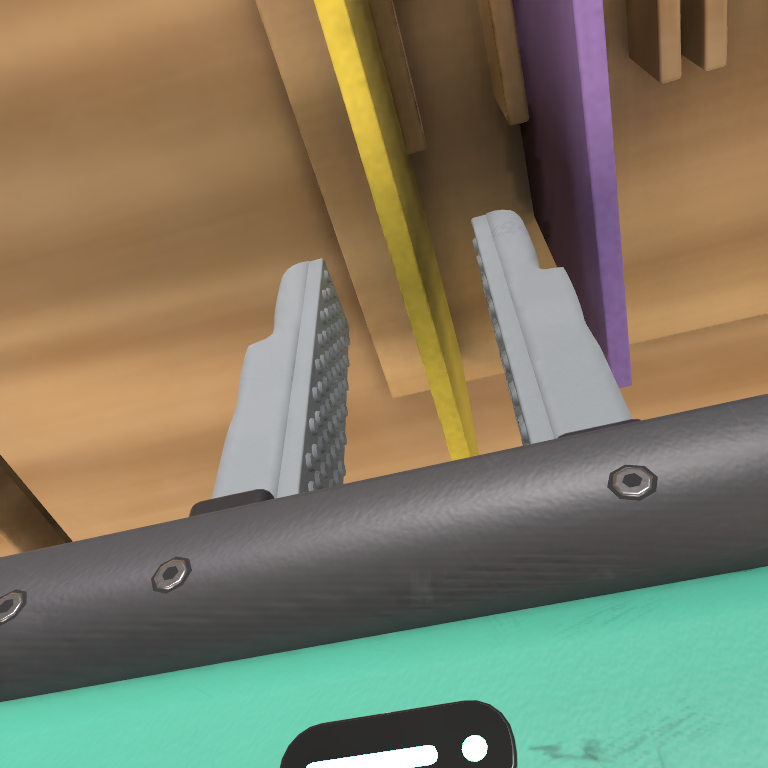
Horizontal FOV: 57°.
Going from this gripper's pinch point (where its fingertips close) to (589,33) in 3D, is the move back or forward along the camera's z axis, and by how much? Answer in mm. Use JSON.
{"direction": "back", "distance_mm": 41}

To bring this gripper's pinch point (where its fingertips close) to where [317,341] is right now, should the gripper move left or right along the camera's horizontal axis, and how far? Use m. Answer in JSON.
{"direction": "left", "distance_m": 0.018}

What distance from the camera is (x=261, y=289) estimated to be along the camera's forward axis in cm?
27.7

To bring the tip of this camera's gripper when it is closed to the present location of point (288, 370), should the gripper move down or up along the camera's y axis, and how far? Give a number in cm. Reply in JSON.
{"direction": "down", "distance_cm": 2.3}

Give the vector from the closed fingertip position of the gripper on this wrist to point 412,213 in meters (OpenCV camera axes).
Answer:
(0.002, -0.017, 0.011)

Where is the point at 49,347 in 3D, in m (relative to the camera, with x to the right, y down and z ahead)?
(-0.138, -0.015, 0.291)

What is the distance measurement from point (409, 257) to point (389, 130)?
3.3 centimetres

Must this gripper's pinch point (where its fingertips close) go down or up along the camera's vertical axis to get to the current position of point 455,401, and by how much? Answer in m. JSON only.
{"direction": "down", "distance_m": 0.029}

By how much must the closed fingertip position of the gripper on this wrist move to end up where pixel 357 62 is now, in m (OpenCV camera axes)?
(-0.010, -0.031, -0.039)

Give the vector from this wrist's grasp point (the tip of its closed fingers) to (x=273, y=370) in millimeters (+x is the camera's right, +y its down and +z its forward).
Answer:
(-25, 23, -36)

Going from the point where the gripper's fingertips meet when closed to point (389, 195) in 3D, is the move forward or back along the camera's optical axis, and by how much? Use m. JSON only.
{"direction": "back", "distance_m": 0.024}

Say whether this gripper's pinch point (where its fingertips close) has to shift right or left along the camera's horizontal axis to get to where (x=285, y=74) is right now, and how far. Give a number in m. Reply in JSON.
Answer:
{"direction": "left", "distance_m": 0.036}

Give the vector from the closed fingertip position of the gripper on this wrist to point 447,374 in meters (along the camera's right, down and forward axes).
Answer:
(0.010, 0.023, 0.004)

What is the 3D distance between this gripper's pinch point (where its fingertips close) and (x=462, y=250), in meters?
0.10

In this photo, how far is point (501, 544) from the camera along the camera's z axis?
0.227 feet

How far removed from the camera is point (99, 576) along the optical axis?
81mm

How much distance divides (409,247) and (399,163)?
0.03m

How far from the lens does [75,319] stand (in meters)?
0.28

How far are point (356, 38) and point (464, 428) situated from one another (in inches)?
3.84

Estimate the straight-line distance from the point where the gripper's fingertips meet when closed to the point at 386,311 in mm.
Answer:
109
